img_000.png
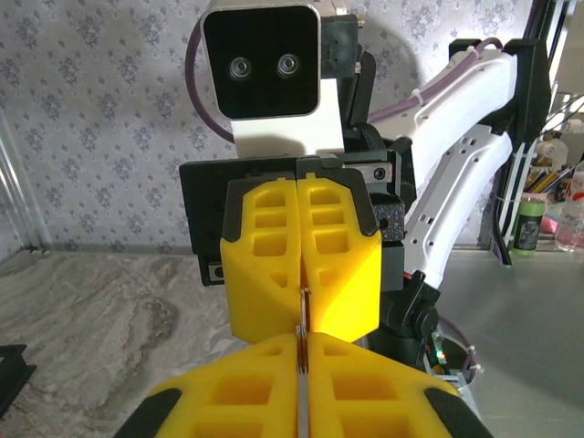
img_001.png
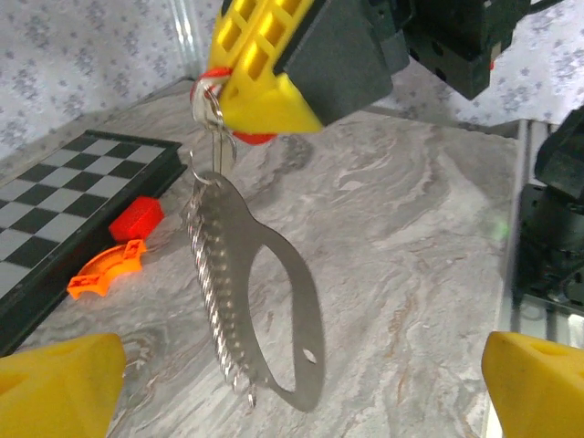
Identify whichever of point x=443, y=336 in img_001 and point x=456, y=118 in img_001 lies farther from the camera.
point x=456, y=118 in img_001
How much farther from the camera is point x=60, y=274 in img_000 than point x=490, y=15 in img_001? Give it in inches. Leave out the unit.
23.0
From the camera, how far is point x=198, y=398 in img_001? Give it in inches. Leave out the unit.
11.7
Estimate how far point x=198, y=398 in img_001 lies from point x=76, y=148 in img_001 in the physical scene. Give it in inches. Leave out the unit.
16.9
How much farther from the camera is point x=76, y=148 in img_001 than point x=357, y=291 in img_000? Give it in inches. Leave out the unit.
17.0
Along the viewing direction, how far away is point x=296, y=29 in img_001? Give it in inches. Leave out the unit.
4.3
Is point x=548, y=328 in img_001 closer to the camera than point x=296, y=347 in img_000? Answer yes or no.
no
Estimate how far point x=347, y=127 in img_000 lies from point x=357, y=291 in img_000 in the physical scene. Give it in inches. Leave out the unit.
6.6
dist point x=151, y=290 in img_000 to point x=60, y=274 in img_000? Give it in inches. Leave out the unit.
8.1
